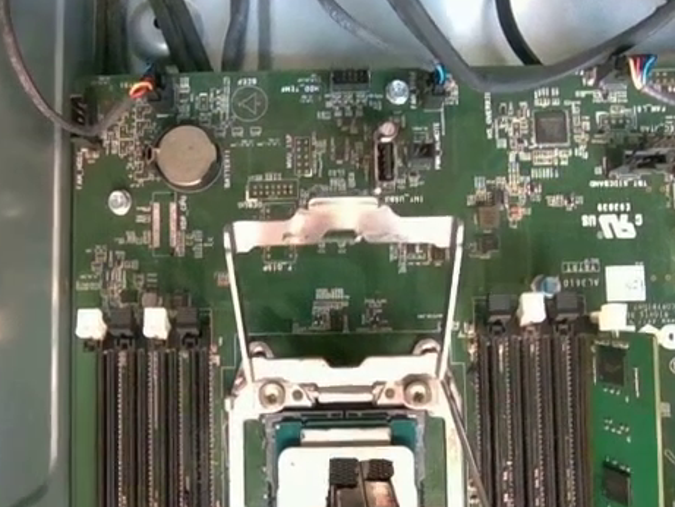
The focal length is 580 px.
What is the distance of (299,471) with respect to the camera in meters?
0.178

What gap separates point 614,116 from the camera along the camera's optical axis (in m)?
0.198

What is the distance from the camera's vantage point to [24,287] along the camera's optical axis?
168 mm

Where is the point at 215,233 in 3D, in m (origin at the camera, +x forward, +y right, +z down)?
(0.193, -0.041, -0.007)

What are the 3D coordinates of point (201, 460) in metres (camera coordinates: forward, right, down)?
(0.187, -0.044, 0.067)

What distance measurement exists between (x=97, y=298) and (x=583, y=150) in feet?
0.559

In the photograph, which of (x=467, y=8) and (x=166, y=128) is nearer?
(x=166, y=128)

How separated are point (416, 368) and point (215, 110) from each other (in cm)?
10.8

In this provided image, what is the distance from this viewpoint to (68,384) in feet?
0.614

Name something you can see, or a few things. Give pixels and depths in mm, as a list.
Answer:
- cover (344, 223): 185 mm
- cpu (333, 447): 177 mm

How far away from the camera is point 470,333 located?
7.54 inches

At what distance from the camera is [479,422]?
18.8 cm

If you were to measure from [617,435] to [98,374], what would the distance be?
16.1cm

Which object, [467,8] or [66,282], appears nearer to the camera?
[66,282]

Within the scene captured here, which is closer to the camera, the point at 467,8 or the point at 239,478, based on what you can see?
the point at 239,478

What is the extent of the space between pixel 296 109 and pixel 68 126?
0.072 meters

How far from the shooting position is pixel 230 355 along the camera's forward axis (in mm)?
191

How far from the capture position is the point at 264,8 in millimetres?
215
